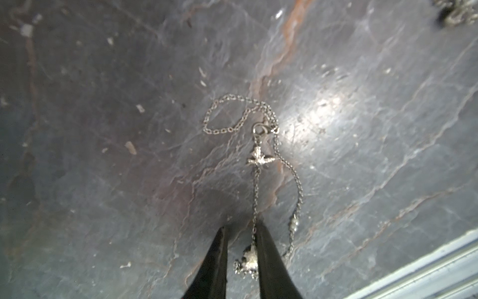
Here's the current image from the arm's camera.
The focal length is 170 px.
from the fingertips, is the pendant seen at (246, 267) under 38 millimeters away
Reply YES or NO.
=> YES
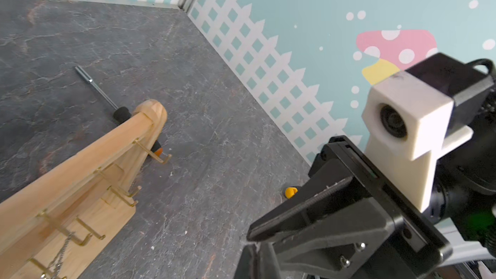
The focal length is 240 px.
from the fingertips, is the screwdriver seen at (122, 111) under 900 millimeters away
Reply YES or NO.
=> YES
